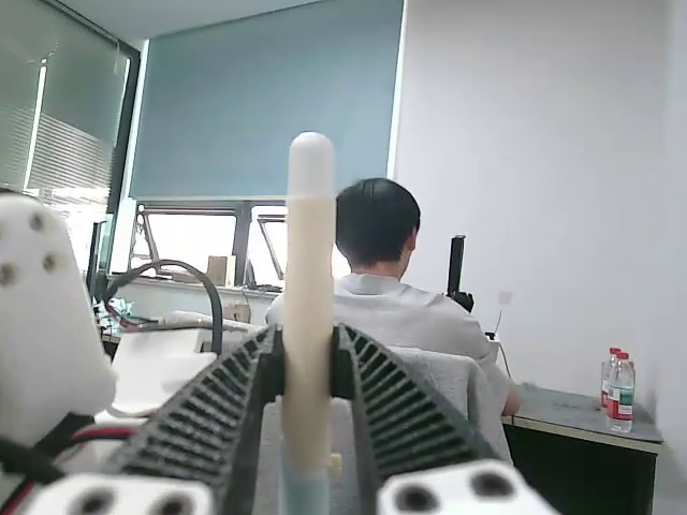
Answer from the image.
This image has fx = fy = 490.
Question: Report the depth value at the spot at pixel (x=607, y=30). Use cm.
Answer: 164.6

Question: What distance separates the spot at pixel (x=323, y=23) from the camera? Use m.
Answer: 2.326

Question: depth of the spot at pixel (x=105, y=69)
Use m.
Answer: 2.955

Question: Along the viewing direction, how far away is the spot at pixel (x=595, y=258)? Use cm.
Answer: 160.2

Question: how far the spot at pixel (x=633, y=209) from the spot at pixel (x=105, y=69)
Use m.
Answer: 2.897

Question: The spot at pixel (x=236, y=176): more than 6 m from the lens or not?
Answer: No.

